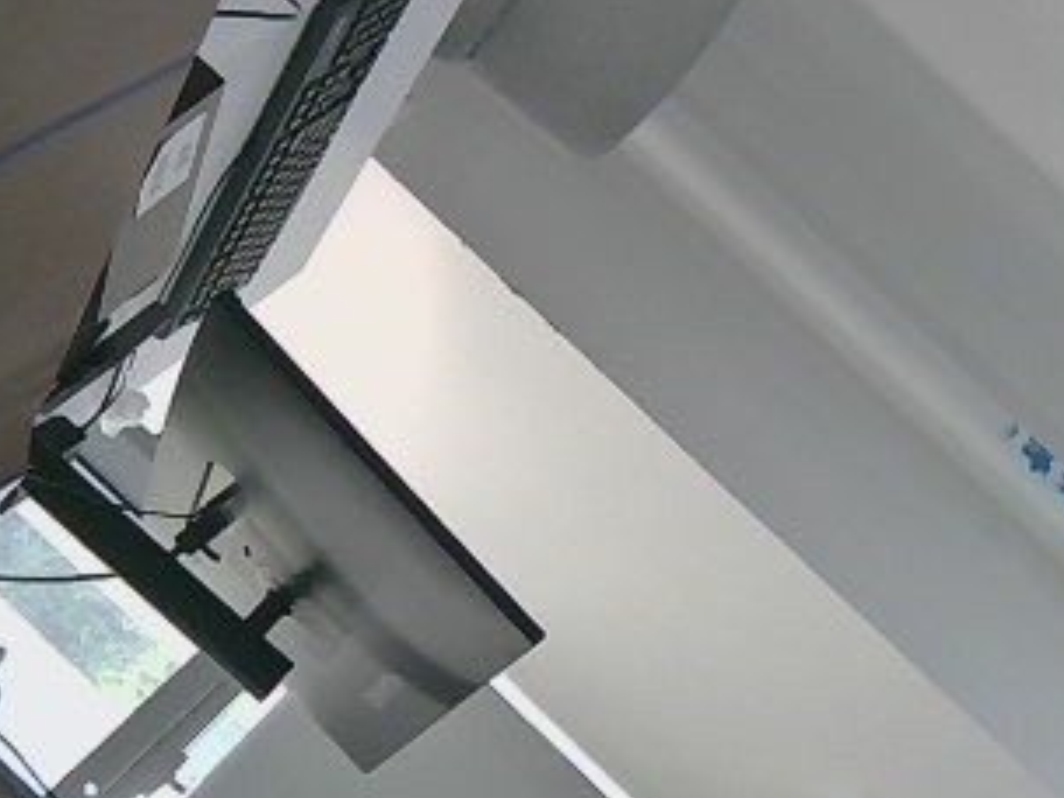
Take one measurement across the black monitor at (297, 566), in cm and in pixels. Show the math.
Physical size: about 30.8 cm
Edges: (165, 428), (441, 716)
Size in pixels = sqrt((441 - 165)^2 + (716 - 428)^2) = 399 px
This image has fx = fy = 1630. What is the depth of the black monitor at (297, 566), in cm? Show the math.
Depth = focal length * physical size / size in pixels = 1630 * 30.8 / 399 = 125.8 cm
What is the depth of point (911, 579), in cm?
252.2
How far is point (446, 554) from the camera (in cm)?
106.5
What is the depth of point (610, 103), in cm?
225.4
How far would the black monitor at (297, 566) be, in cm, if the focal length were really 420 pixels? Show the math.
Depth = focal length * physical size / size in pixels = 420 * 30.8 / 399 = 32.4 cm
